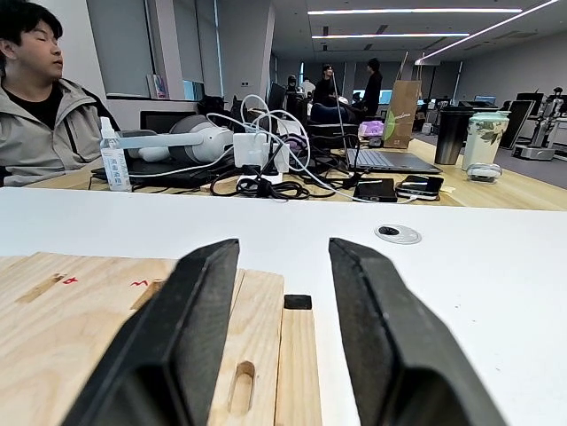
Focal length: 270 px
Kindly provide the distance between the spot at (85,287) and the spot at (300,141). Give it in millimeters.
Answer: Roughly 621 millimeters in a straight line.
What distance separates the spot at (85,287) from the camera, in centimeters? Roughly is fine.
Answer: Looks like 21 centimeters.
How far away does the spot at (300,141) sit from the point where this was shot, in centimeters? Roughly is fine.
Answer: Maybe 73 centimeters.
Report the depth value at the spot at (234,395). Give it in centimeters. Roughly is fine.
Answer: I'd estimate 15 centimeters.
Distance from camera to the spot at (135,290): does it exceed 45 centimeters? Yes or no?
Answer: no
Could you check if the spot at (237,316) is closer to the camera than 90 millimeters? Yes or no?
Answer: no
